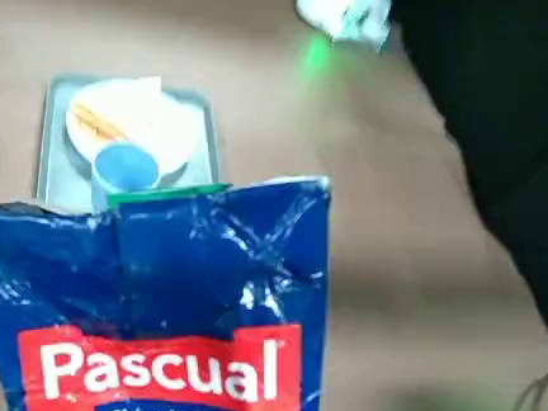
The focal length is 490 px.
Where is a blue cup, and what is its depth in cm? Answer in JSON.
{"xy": [124, 168], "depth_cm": 60.2}
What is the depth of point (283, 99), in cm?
88.6
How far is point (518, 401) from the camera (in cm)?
69.5
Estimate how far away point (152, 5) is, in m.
0.92
